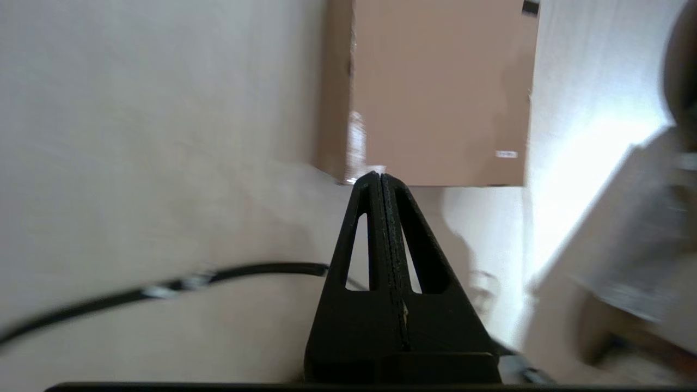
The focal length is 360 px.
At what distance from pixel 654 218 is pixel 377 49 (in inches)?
40.67

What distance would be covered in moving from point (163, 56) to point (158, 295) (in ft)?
1.20

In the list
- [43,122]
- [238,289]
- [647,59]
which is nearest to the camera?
[43,122]

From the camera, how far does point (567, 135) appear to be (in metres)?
0.82

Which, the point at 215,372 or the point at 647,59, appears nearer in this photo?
the point at 215,372

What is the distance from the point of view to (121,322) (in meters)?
0.57

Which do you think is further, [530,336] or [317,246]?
[530,336]

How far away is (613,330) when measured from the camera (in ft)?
3.58

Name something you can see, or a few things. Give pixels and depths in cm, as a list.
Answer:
- shoebox [441,93]: 53.2 cm

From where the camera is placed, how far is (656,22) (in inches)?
32.92

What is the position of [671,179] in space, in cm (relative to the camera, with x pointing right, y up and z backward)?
(92.4, 5.6, -100.3)

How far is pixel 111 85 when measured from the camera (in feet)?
1.60

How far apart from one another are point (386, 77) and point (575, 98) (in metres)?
0.55

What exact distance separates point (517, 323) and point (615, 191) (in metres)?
0.44

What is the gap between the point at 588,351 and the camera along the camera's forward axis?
1077 millimetres

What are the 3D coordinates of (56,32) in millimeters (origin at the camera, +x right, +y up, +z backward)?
(-373, 214, -455)

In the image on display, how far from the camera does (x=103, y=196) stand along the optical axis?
1.706 feet

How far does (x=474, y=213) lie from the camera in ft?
2.54
